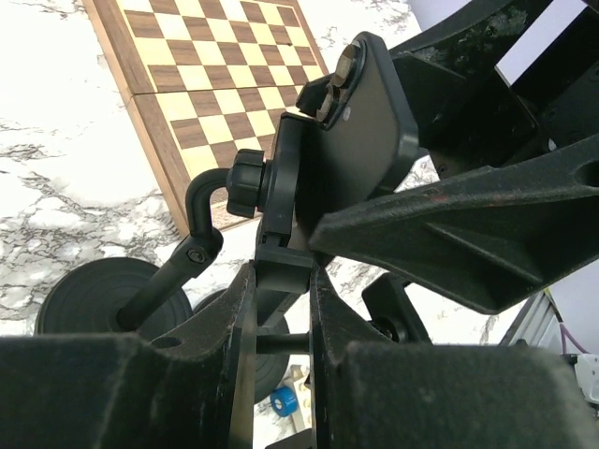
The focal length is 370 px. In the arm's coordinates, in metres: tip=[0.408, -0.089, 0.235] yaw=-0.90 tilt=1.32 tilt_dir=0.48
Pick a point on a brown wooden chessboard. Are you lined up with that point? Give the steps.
Brown wooden chessboard: at (209, 72)
Going straight down, the gripper lands at: (286, 275)
Error right in the image ~ 0.016 m (measured parallel to the ground, though from here the point appears left of the landing spot)
Error up in the image ~ 0.265 m
Image right, in the arm's axes = (cos(yaw), sin(yaw)) = (cos(-0.90), sin(-0.90)) = (0.622, -0.783)
Image up, in the arm's axes = (-sin(yaw), cos(yaw)) = (0.783, 0.622)
Move = error right * image right + error up * image up = 0.016 * (0.622, -0.783) + 0.265 * (0.783, 0.622) = (0.217, 0.152) m
Goal = tip + move = (0.408, -0.089) + (0.217, 0.152) = (0.625, 0.063) m
Distance to move = sqrt(0.217**2 + 0.152**2) = 0.265 m
Lined up (within 0.02 m)? 0.265 >= 0.02, so no
